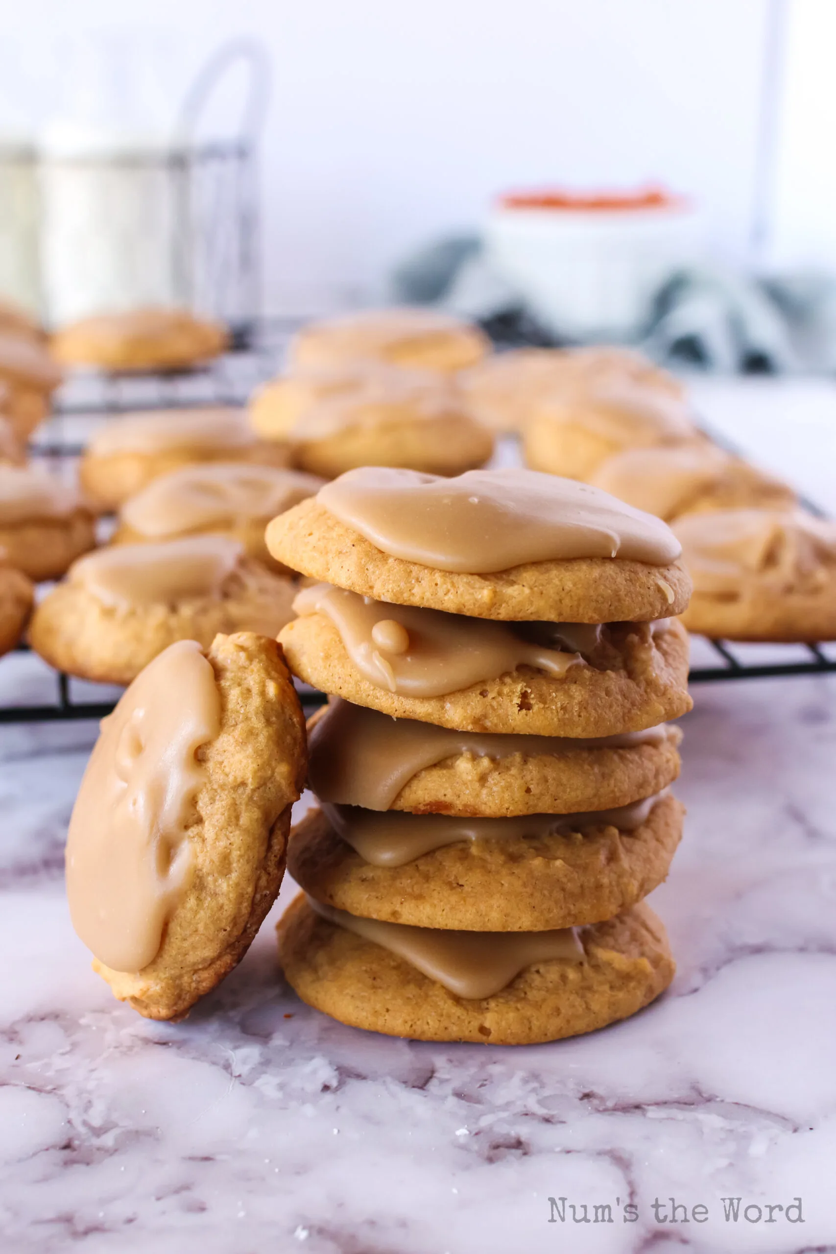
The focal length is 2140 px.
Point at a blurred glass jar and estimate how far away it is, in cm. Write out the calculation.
Location: (112, 188)
Opposite edges: (112, 311), (114, 35)
Size in the image = √((114 - 112)² + (311 - 35)²) = 276 px
True size ≈ 10.6 cm
Depth = focal length × true size / size in the image = 2140 × 10.6 / 276 = 82.2 cm
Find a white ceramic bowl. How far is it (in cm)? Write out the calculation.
Location: (593, 261)
Opposite edges: (493, 266), (698, 258)
Size in the image = √((698 - 493)² + (266 - 258)²) = 205 px
True size ≈ 7.9 cm
Depth = focal length × true size / size in the image = 2140 × 7.9 / 205 = 82.5 cm
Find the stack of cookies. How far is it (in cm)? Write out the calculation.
Location: (483, 754)
Opposite edges: (483, 473), (483, 1040)
Size in the image = 1040 - 473 = 567 px
True size ≈ 10.6 cm
Depth = focal length × true size / size in the image = 2140 × 10.6 / 567 = 40.0 cm
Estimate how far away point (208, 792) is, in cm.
39.3
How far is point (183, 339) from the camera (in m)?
0.743
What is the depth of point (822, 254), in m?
0.943
